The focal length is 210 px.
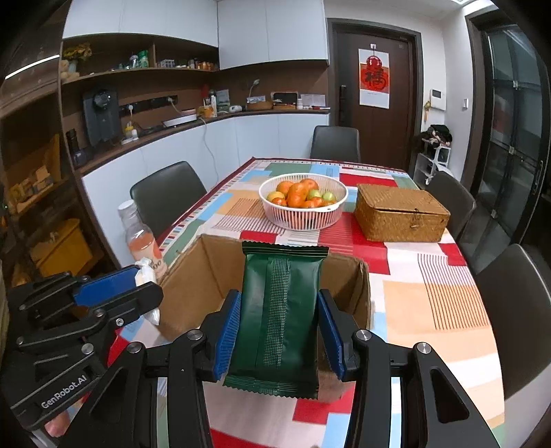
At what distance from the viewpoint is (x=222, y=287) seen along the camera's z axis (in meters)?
0.354

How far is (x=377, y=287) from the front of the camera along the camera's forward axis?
1.258 ft

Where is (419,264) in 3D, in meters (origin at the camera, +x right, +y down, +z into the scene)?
(0.331, 0.063, 0.419)

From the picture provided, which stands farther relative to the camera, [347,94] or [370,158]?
[370,158]

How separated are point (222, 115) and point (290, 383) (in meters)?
1.995

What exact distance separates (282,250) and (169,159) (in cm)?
128.7

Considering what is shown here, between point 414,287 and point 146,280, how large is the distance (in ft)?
1.491

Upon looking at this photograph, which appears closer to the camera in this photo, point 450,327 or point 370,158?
point 450,327

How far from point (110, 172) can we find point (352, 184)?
1094 mm

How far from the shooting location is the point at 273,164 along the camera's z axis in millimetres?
1039

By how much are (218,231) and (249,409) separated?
44.0 cm

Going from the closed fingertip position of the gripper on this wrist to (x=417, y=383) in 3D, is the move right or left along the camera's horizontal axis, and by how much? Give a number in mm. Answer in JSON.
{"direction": "right", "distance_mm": 48}

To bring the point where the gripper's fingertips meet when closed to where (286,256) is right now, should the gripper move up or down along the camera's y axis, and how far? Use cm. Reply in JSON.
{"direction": "up", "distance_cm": 2.5}

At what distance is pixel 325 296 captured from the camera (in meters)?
0.108

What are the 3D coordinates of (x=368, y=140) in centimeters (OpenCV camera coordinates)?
(98.7, -106.2, 200.4)

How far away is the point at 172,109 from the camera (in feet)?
4.767

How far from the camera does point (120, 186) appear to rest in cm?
80.6

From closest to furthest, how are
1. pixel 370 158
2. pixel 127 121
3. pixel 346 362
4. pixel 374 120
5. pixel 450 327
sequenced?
1. pixel 346 362
2. pixel 450 327
3. pixel 127 121
4. pixel 374 120
5. pixel 370 158

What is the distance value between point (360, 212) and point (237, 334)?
51.6 cm

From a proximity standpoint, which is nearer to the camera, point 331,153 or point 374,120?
point 331,153

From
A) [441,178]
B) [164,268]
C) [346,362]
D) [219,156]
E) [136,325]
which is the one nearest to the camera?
[346,362]

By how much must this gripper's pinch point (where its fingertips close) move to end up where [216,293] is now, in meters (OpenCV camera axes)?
(-0.110, 0.061, 0.222)

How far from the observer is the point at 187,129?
1210mm

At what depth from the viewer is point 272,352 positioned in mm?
100

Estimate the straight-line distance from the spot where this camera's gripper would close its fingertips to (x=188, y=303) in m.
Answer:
0.204

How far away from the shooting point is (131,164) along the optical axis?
845 mm

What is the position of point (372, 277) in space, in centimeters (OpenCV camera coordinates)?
(19.3, 8.3, 40.4)
